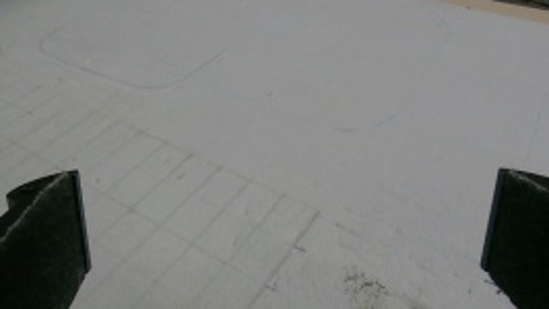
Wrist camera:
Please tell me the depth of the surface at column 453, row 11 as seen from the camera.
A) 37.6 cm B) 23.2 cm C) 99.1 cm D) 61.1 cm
A
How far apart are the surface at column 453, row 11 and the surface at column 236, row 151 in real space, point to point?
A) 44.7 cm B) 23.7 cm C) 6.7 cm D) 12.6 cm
B
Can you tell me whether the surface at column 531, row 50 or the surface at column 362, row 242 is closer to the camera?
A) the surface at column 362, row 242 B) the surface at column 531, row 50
A
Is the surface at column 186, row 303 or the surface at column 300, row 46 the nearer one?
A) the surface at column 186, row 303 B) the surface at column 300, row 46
A
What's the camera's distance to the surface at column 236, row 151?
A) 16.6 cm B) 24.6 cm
B
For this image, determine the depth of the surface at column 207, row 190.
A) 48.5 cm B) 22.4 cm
B
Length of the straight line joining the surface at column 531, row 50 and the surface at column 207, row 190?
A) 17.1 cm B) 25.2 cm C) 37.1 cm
B
